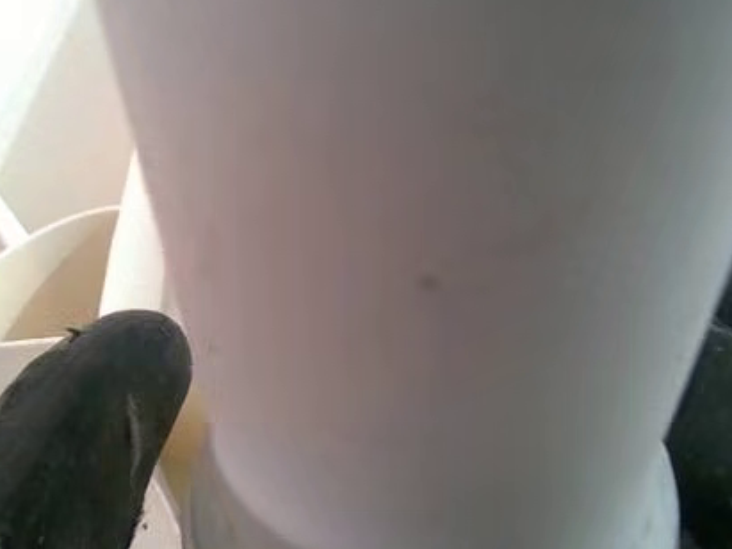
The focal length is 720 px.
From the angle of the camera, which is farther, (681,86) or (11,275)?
(11,275)

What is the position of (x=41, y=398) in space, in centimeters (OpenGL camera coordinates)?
(-3.1, -1.2, -6.8)

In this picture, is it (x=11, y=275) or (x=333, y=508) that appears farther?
(x=11, y=275)

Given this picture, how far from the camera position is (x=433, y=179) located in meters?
0.047

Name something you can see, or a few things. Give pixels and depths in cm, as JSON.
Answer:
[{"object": "corner socket", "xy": [29, 289], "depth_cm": 14.6}]

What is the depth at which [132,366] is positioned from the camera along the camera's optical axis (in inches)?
3.09

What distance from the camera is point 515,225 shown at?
1.91 inches

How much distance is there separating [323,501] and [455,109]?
32mm

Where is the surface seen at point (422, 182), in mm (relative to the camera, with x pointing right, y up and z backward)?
(4, 6, -47)

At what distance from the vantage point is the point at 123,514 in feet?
0.229

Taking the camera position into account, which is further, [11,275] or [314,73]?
[11,275]

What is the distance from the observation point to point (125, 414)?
7.4 centimetres

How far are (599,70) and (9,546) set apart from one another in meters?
0.057

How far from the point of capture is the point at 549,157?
0.154 feet

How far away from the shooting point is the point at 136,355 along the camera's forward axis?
0.263 feet

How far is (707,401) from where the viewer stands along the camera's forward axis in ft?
0.236
